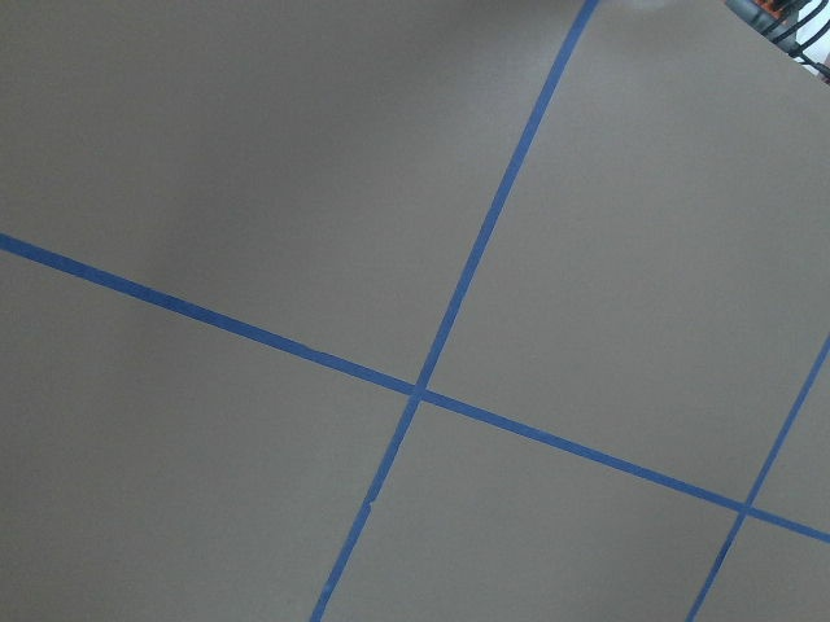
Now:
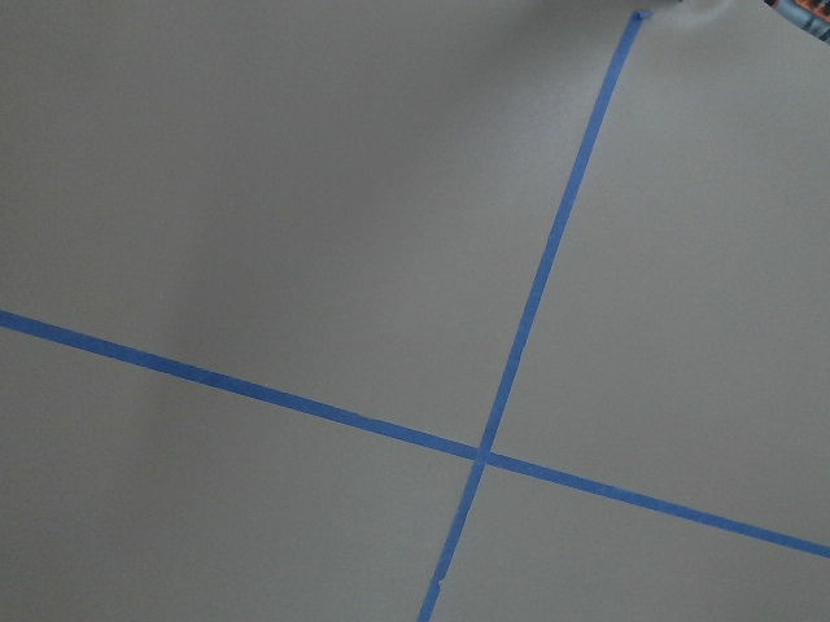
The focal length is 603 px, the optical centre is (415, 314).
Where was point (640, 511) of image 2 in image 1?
[555, 451]
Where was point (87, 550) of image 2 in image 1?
[40, 455]
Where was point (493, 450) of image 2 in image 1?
[428, 387]
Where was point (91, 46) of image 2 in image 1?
out of view
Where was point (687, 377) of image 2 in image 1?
[609, 335]
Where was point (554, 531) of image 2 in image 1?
[477, 464]
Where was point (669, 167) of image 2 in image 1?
[611, 141]
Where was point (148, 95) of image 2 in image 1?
[119, 21]
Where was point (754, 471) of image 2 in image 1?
[659, 422]
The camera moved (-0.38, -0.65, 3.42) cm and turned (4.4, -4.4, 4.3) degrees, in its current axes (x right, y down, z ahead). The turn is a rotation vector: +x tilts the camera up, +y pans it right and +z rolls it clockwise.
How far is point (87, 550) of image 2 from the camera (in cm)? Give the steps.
In image 1: (40, 455)
Lens distortion: small
Without the rotation = (40, 455) rotated by (-4.4, 4.4, -4.3) degrees = (107, 523)
Disparity in y = 523 - 550 = -27 px
Pixels from centre = 523 - 314 = 209 px
Depth = (focal length * move down - pixels from centre * move ahead) / disparity = (603 * (-0.65) - 209 * 3.42) / (-27) = (-391.95 - 714.78) / (-27) = -1106.73 / (-27) = 41.0 cm
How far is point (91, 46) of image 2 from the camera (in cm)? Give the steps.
In image 1: out of view, so can't triangulate
Estimated depth: about 37.1 cm
